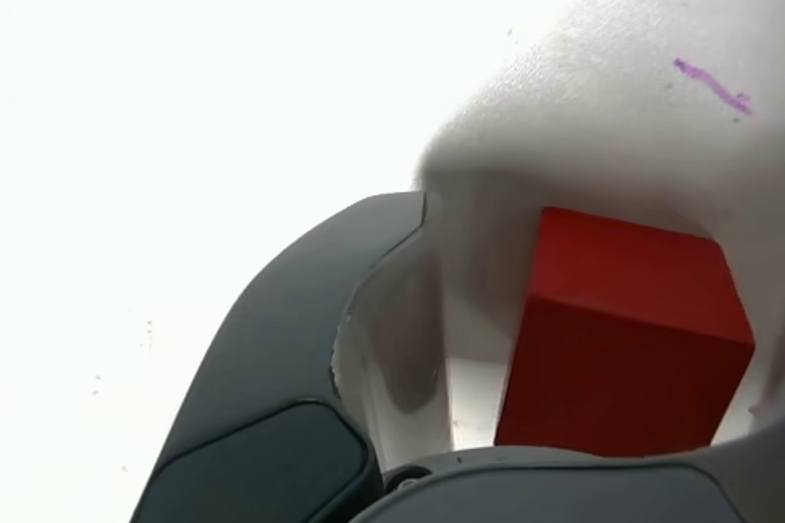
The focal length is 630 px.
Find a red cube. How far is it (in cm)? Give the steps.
Pixel: (633, 352)
Edge pixels: (522, 324), (743, 371)
Span in pixels = √((743 − 522)² + (371 − 324)²) = 226 px
True span ≈ 4.0 cm
Depth = focal length × true span / span in pixels = 630 × 4.0 / 226 = 11.2 cm
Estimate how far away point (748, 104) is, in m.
0.12
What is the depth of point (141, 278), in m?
0.19
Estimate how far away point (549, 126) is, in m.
0.14
